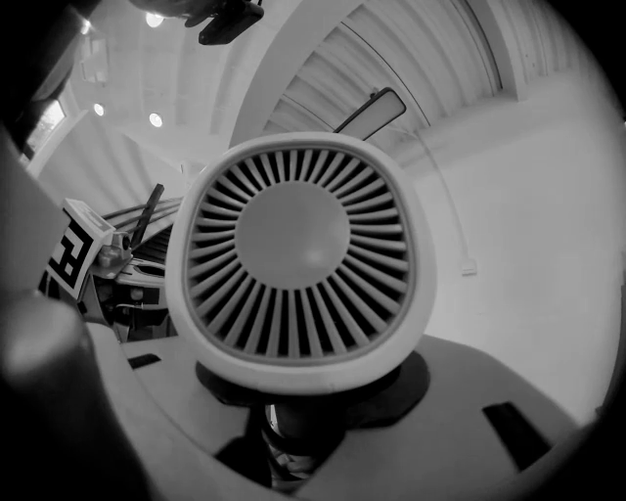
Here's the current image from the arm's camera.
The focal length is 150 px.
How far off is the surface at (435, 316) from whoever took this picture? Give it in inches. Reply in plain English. Depth: 21.6 inches.
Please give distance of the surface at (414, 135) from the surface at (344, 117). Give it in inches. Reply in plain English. Estimated: 21.4 inches.
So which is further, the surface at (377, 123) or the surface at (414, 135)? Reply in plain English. I'd go with the surface at (414, 135).
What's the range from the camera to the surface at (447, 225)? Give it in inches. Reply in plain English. 23.6 inches from the camera.
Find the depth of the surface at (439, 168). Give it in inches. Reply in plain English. The depth is 26.0 inches.
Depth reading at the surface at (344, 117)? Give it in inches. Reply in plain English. 33.6 inches or so.
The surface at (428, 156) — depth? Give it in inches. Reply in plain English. Estimated at 28.5 inches.
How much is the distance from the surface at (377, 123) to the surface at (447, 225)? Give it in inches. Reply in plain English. About 26.0 inches, straight-line.
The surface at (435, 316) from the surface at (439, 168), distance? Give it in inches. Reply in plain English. Best guess: 32.4 inches.
